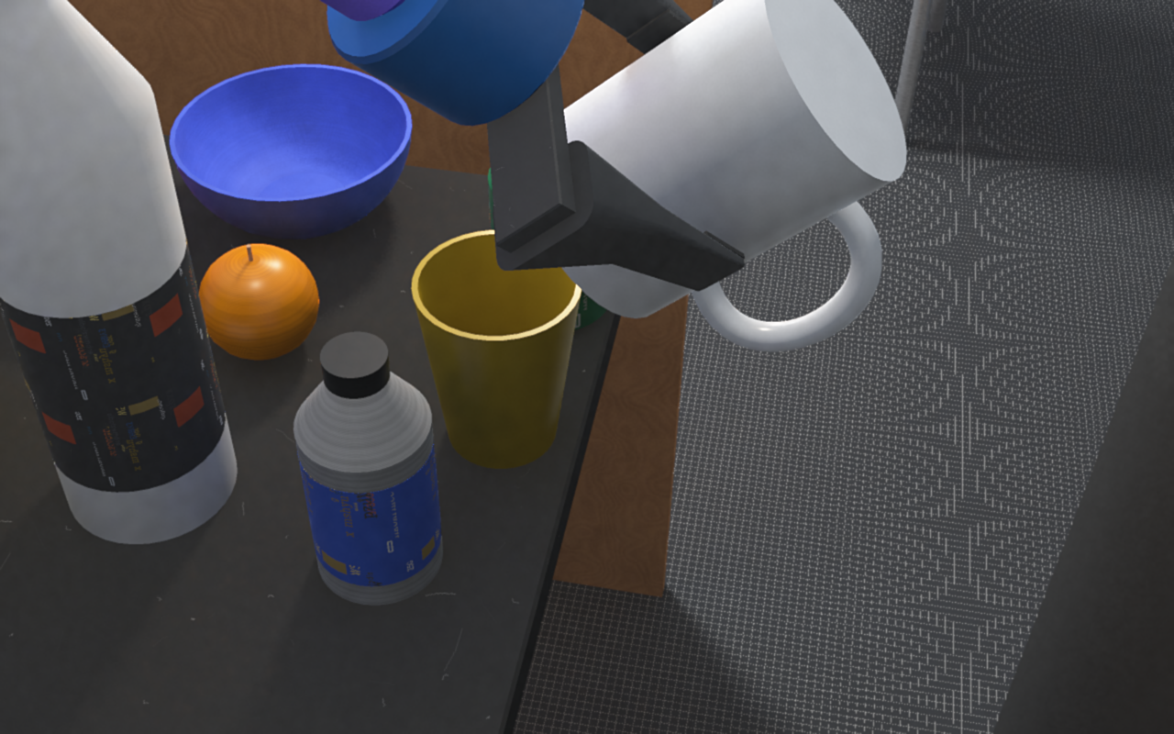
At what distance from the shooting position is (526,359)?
28.14 inches

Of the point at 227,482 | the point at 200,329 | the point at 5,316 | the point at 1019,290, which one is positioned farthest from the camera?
the point at 1019,290

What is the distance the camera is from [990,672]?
1619 millimetres

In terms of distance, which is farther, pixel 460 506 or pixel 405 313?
pixel 405 313

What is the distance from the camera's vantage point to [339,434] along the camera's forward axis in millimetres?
645

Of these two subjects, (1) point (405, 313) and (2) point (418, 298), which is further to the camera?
(1) point (405, 313)

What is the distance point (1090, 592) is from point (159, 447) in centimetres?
66.0

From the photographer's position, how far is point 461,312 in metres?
0.779

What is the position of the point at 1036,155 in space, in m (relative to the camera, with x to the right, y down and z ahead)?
(0.729, -0.342, 2.342)

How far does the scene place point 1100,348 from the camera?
2010mm

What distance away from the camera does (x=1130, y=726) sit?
87.6 centimetres

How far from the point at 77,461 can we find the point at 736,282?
1485 mm

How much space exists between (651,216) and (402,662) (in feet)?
1.219

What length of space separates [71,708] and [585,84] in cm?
72.7

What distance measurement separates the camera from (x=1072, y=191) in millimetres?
2274

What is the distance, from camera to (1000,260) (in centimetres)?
214.7

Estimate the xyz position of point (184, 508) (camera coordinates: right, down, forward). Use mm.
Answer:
(-204, 72, 735)
